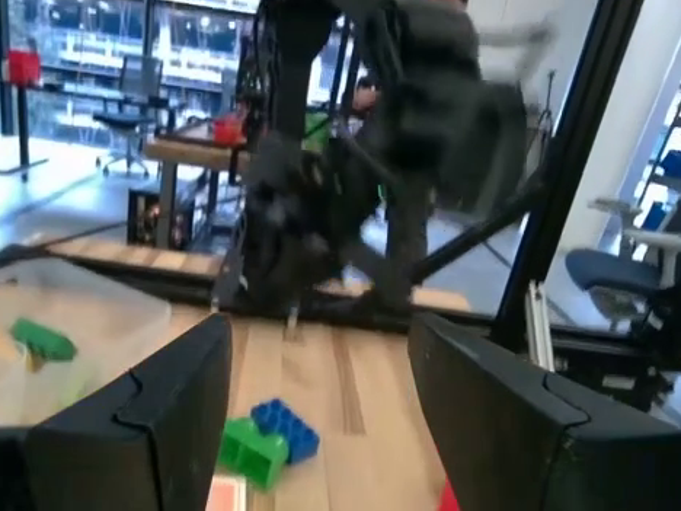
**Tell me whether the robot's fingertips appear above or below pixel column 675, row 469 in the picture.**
Above.

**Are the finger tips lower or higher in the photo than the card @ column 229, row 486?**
Higher.

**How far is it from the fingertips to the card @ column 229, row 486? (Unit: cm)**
Roughly 30.1 centimeters.

